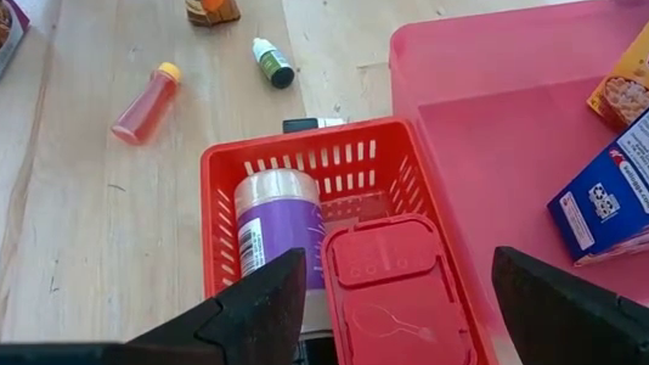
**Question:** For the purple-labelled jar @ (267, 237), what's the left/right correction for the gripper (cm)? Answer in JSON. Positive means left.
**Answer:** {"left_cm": 5.5}

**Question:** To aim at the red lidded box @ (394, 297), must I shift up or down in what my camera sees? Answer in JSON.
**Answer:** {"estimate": "down"}

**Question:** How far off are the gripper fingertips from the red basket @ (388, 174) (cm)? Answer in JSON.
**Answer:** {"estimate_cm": 13.5}

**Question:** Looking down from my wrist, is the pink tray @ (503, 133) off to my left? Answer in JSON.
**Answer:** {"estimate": false}

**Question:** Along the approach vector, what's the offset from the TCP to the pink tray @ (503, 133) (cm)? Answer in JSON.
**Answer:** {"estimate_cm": 18.9}

